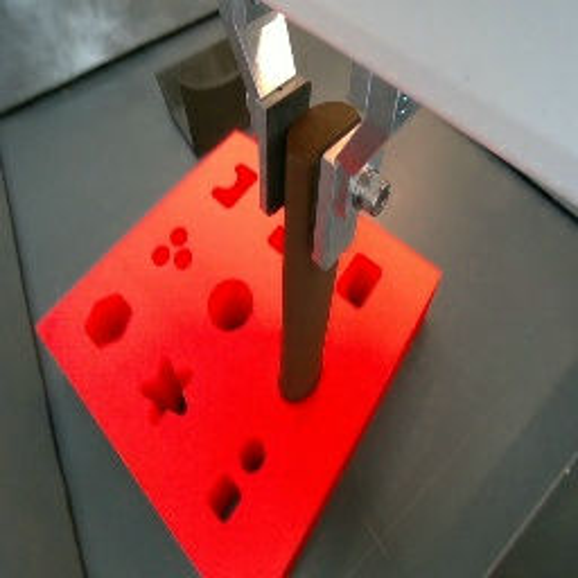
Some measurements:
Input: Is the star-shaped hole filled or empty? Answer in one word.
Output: Empty
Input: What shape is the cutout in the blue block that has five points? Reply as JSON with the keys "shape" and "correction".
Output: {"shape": "star", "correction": "The block is red, not blue."}
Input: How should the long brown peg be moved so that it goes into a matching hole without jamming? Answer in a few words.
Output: Align it straight, then lower gently.
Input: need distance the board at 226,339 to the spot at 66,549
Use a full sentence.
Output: The real-world distance between the board at 226,339 and the spot at 66,549 is approximately 15.3 cm.
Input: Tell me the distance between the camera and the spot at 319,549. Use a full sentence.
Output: In this image, the depth of the spot at 319,549 is roughly 24.3 cm.
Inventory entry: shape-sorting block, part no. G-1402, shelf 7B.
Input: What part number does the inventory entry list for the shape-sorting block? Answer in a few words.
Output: Part no. G-1402
